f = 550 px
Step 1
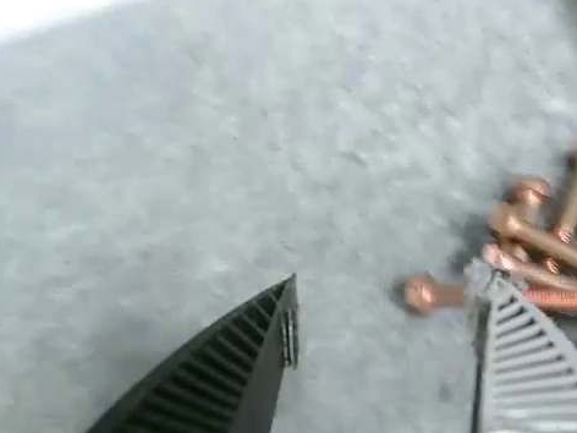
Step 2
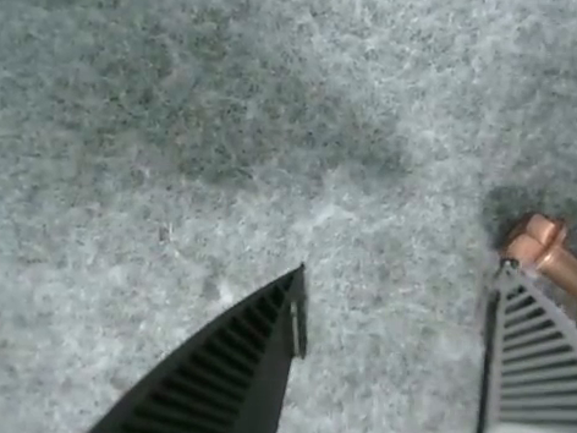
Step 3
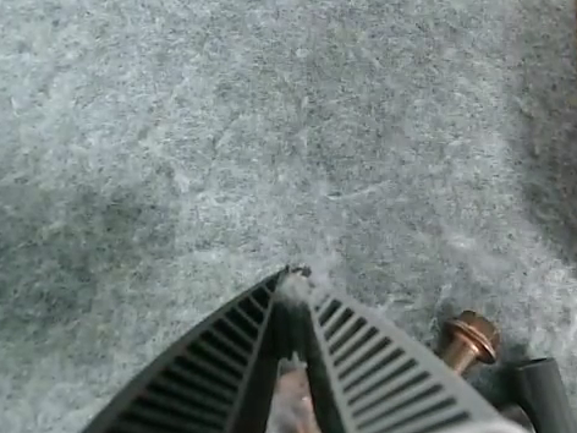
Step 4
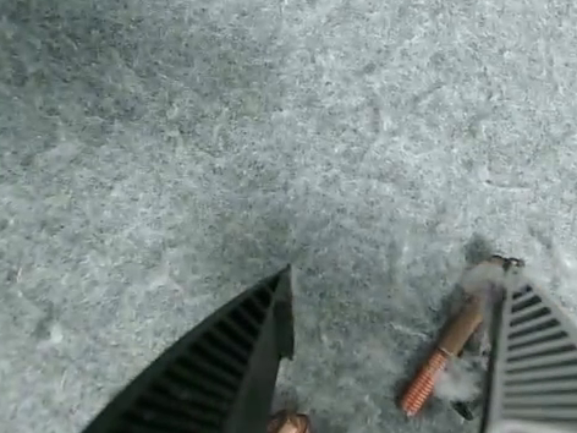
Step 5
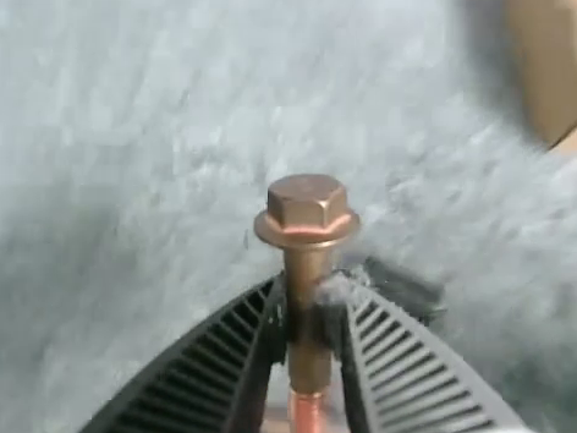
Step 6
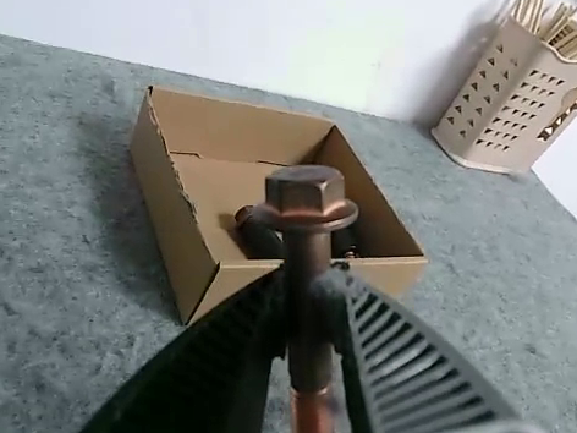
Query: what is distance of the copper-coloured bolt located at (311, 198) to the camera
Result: Around 0.105 m
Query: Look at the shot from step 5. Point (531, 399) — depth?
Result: Around 0.218 m
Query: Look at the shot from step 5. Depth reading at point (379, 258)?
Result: Around 0.238 m
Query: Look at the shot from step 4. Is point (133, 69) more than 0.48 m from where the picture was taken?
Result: No
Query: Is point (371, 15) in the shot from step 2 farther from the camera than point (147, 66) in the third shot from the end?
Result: No
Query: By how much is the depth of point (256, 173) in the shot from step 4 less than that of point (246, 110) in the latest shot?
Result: 0.180 m
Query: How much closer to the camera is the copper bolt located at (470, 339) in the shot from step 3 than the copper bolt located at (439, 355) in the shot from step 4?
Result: 0.037 m
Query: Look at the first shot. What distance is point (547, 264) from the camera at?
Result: Around 0.223 m
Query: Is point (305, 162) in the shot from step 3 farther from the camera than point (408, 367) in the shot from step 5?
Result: Yes
